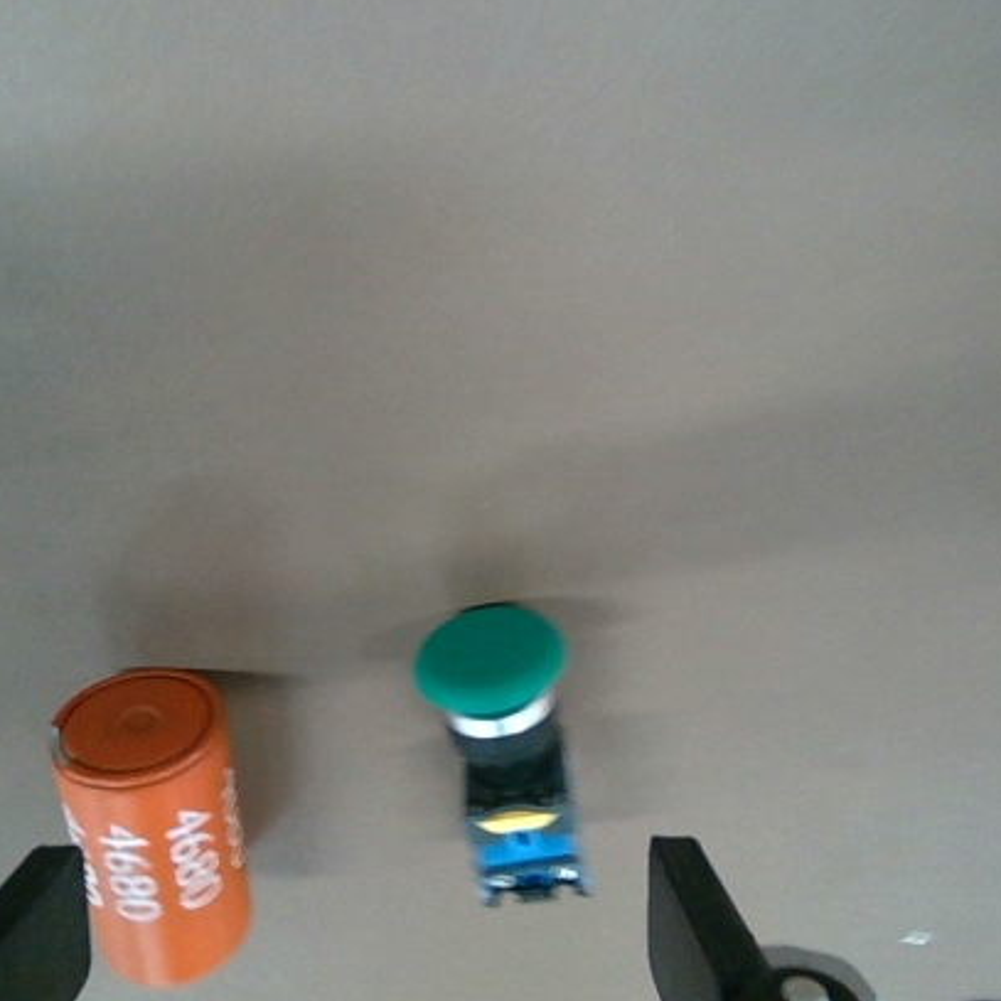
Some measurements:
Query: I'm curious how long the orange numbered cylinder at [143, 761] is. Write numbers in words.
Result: three inches
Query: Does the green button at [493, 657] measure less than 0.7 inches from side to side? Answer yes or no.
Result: no
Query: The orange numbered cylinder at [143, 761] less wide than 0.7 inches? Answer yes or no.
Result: no
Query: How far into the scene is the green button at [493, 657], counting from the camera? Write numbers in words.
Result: nine inches
